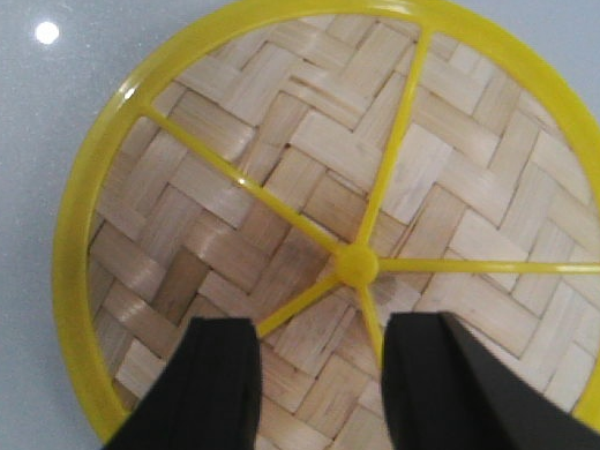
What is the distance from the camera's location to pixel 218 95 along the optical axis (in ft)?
0.690

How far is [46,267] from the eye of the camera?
23.3 centimetres

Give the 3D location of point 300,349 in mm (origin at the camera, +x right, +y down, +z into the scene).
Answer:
(0, 42, 194)

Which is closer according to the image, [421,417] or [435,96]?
[421,417]

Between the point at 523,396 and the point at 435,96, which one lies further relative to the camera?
the point at 435,96

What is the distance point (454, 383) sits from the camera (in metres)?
0.092

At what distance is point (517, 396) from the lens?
82 mm

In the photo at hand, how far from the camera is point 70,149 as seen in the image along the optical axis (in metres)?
0.236

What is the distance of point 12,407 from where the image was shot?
0.229m

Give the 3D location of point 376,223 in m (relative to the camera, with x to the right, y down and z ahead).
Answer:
(0.026, -0.001, 0.194)

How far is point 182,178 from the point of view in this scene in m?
0.206

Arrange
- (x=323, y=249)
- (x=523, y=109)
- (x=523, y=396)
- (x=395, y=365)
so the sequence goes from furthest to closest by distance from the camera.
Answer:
(x=523, y=109) → (x=323, y=249) → (x=395, y=365) → (x=523, y=396)

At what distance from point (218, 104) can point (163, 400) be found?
0.142 metres

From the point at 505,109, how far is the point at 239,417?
0.171 m

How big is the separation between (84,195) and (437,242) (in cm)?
13.0

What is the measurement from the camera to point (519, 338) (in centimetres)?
20.1

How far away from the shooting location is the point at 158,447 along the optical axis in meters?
0.077

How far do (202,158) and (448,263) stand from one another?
3.72 inches

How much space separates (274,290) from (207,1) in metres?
0.129

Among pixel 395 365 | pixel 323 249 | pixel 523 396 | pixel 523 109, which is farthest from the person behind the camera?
pixel 523 109

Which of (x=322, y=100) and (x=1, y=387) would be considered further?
(x=1, y=387)

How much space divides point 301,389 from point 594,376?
0.355 feet

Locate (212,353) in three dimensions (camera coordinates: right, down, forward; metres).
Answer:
(-0.015, 0.022, 0.098)
